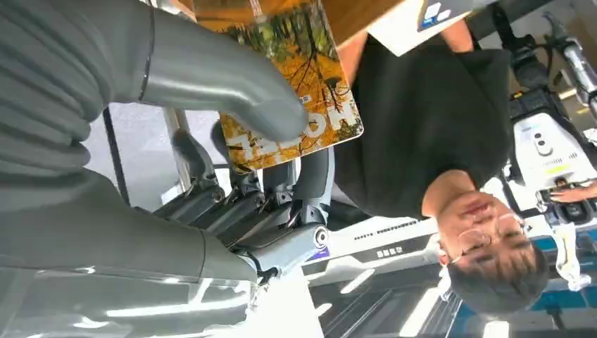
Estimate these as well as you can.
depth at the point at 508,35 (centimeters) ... 182
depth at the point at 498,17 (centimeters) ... 190
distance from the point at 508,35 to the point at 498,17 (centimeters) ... 17
